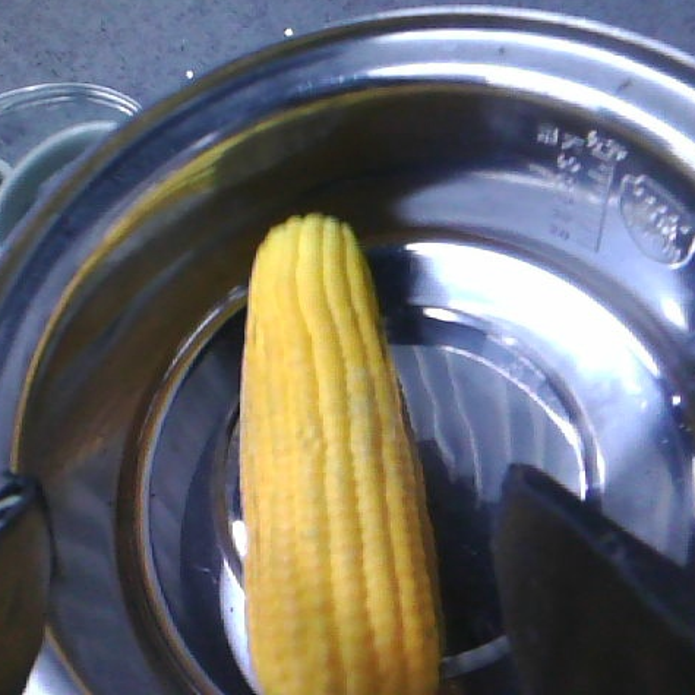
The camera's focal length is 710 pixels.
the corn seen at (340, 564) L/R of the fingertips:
Right
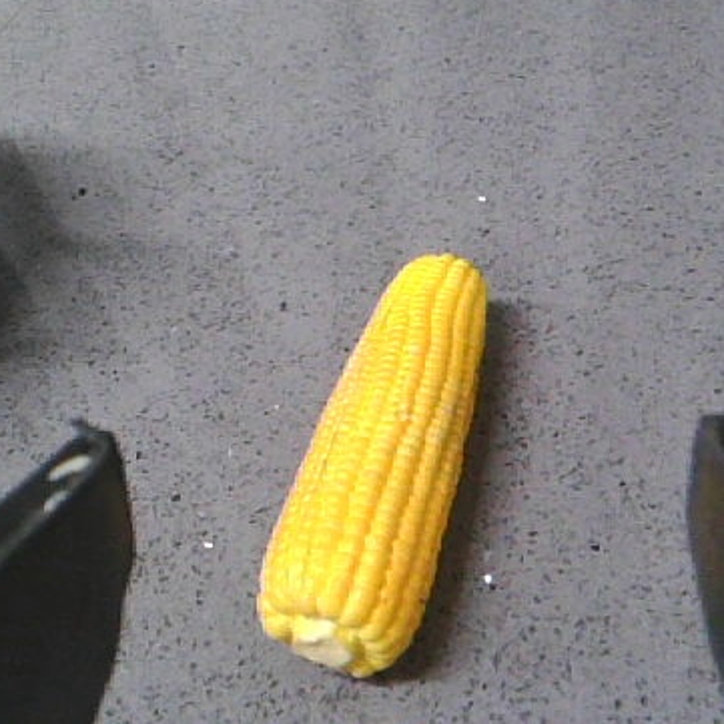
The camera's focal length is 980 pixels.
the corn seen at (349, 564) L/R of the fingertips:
Left
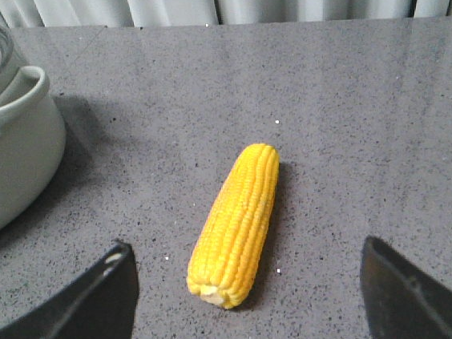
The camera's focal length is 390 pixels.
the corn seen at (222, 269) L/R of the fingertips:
Left
